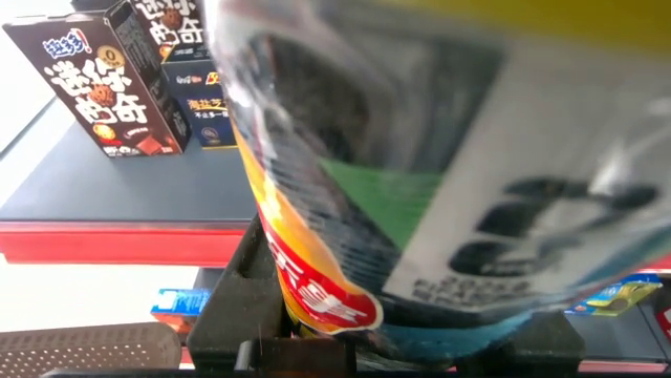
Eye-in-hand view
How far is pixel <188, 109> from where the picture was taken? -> 33.2 cm
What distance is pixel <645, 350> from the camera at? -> 60.6 cm
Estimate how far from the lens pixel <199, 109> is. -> 33.2 cm
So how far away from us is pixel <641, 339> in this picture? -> 61.5 cm
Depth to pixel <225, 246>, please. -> 31.2 cm
